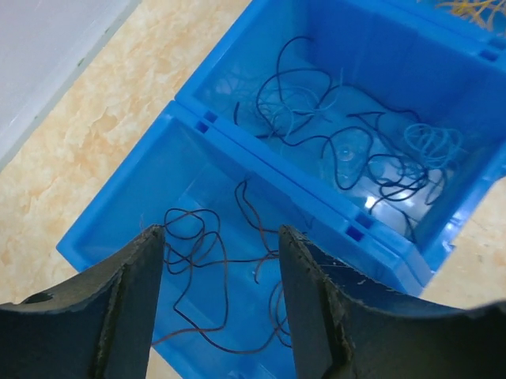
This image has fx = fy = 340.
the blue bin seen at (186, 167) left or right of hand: left
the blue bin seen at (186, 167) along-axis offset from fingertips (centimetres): 15
